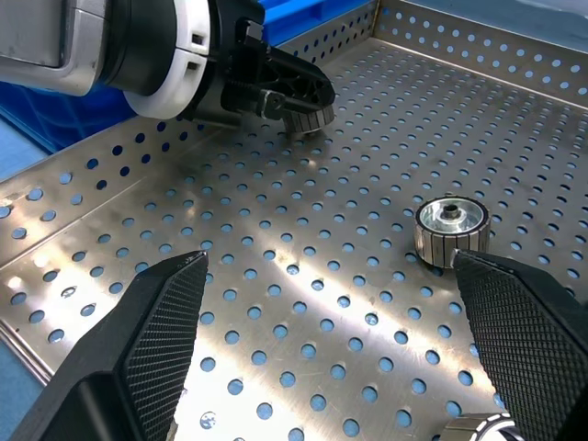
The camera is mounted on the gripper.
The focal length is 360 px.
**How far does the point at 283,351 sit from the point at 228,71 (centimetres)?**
13.6 cm.

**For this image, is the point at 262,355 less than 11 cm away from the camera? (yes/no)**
No.

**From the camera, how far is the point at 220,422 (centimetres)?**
14.7 cm.

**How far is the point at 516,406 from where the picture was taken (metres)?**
0.074 m.

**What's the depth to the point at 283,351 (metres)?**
0.167 m.

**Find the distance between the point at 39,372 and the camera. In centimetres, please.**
15.3 cm.

